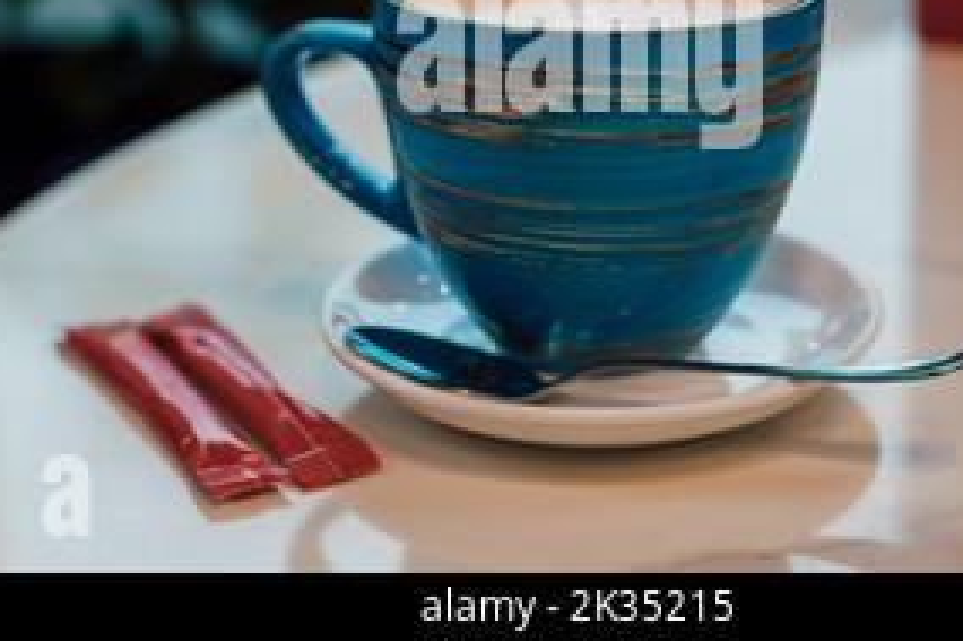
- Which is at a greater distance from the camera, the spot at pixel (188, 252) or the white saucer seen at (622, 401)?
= spot at pixel (188, 252)
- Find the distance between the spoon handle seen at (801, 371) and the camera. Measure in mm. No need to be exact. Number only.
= 678
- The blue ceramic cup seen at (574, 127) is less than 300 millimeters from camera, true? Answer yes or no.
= no
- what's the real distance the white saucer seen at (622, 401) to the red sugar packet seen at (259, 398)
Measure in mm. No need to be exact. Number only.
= 85
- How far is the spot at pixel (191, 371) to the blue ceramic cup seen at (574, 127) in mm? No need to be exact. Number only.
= 122
